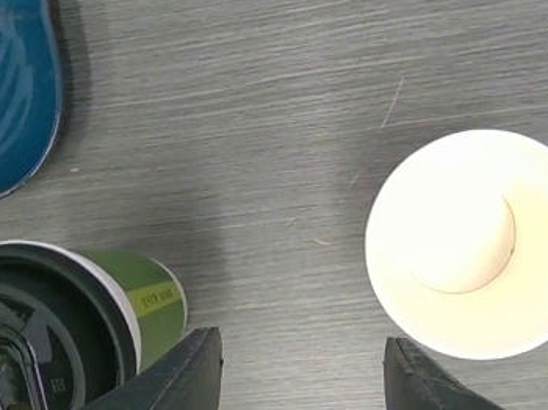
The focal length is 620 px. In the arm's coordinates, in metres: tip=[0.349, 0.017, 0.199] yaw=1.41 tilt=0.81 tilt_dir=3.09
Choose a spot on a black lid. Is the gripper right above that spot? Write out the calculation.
Black lid: at (14, 346)
Going straight down, the gripper lands at: (346, 285)
Offset right in the image ≈ -0.111 m
Offset up in the image ≈ -0.013 m
Image right, in the arm's axes = (cos(yaw), sin(yaw)) = (cos(1.41), sin(1.41)) = (0.160, 0.987)
Image up, in the arm's axes = (-sin(yaw), cos(yaw)) = (-0.987, 0.160)
Move = offset right × image right + offset up × image up = -0.111 × (0.160, 0.987) + (-0.013) × (-0.987, 0.160) = (-0.005, -0.112) m
Target = tip + move = (0.349, 0.017) + (-0.005, -0.112) = (0.344, -0.095) m
Length of the move = √((-0.005)² + (-0.112)²) = 0.112 m
Lined up (within 0.02 m)? 0.112 ≥ 0.02, so no
